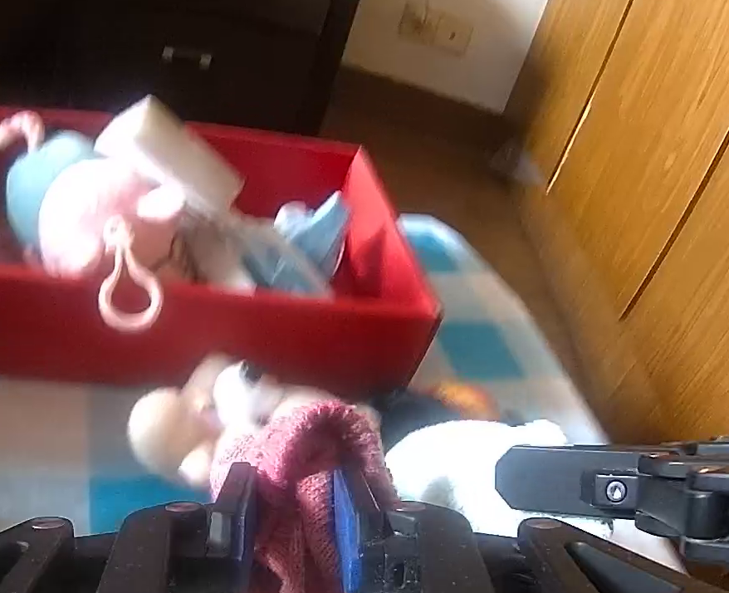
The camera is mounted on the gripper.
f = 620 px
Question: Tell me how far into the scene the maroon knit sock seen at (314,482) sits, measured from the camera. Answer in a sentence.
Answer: That's 134 millimeters.

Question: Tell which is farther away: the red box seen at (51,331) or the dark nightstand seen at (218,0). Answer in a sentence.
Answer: The dark nightstand is further.

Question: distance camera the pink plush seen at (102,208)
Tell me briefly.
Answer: Depth: 255 millimeters.

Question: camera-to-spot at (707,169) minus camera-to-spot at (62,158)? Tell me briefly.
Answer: 379 millimeters behind.

